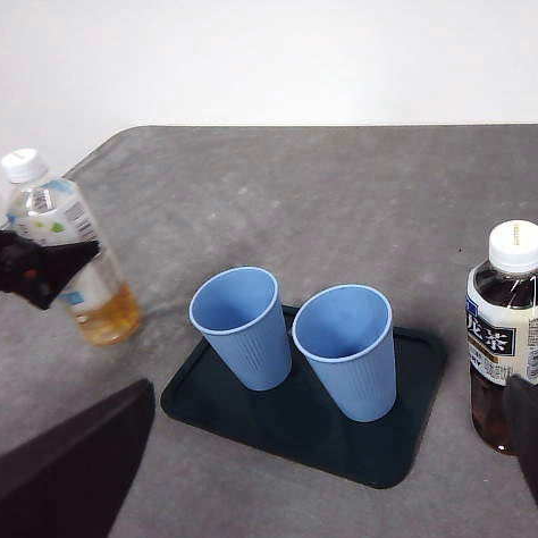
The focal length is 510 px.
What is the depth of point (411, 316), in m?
0.543
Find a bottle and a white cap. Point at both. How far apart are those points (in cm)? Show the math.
Bottle: pixel (515, 289), depth ≈ 30.6 cm
White cap: pixel (518, 238), depth ≈ 29.9 cm
Offset across the image ≈ 3.0 cm
Depth offset = 30.6 − 29.9 = 0.7 cm
Total distance = √(offset across the image² + depth offset²) = √(3.0² + 0.7²) = 3.1 cm
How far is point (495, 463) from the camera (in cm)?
41.4
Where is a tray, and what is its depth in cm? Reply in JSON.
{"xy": [293, 420], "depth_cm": 47.9}
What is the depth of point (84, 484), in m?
0.094
